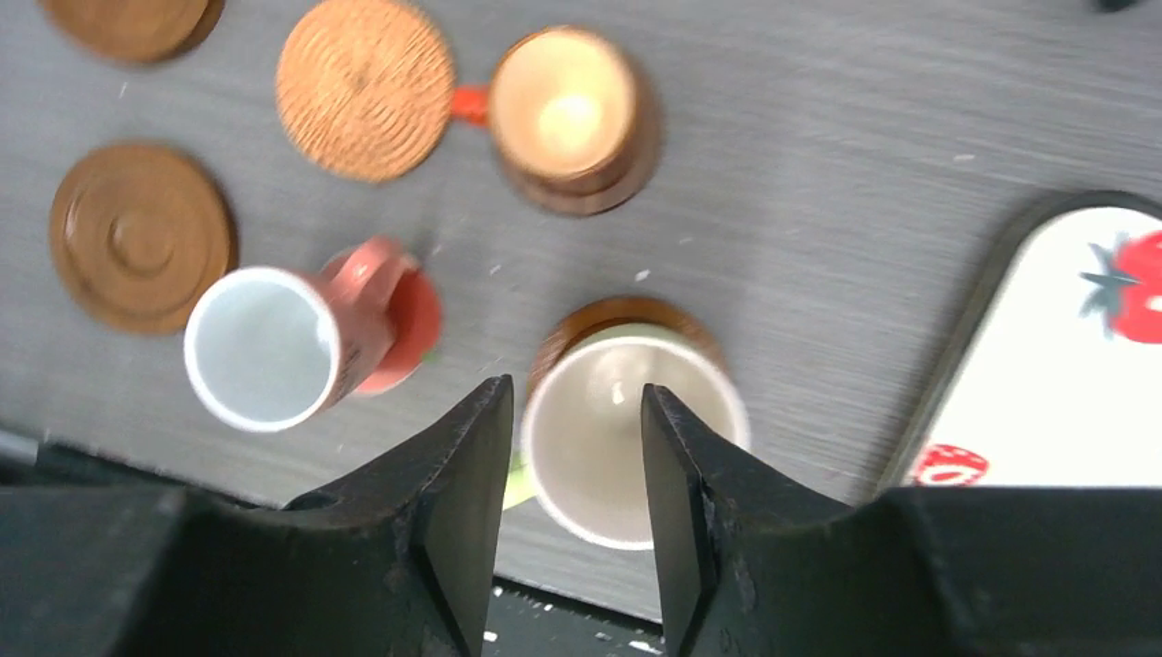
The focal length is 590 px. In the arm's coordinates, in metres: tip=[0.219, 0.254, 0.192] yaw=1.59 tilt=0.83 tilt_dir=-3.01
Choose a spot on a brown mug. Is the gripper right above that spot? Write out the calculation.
Brown mug: pixel (566, 106)
Going straight down, the gripper lands at: (600, 364)
Offset right in the picture ≈ -0.018 m
Offset up in the picture ≈ 0.107 m
Picture right, in the arm's axes = (cos(yaw), sin(yaw)) = (cos(1.59), sin(1.59)) = (-0.019, 1.000)
Picture up, in the arm's axes = (-sin(yaw), cos(yaw)) = (-1.000, -0.019)
Move = offset right × picture right + offset up × picture up = -0.018 × (-0.019, 1.000) + 0.107 × (-1.000, -0.019) = (-0.107, -0.020) m
Goal = tip + move = (0.219, 0.254) + (-0.107, -0.020) = (0.112, 0.234) m
Distance to move = √((-0.107)² + (-0.020)²) = 0.109 m
Lined up (within 0.02 m)? 0.109 ≥ 0.02, so no
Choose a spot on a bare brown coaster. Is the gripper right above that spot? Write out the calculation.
Bare brown coaster: pixel (139, 222)
Going straight down, the gripper lands at: (600, 364)
Offset right in the picture ≈ -0.273 m
Offset up in the picture ≈ 0.067 m
Picture right, in the arm's axes = (cos(yaw), sin(yaw)) = (cos(1.59), sin(1.59)) = (-0.019, 1.000)
Picture up, in the arm's axes = (-sin(yaw), cos(yaw)) = (-1.000, -0.019)
Move = offset right × picture right + offset up × picture up = -0.273 × (-0.019, 1.000) + 0.067 × (-1.000, -0.019) = (-0.062, -0.274) m
Goal = tip + move = (0.219, 0.254) + (-0.062, -0.274) = (0.157, -0.020) m
Distance to move = √((-0.062)² + (-0.274)²) = 0.281 m
Lined up (within 0.02 m)? 0.281 ≥ 0.02, so no
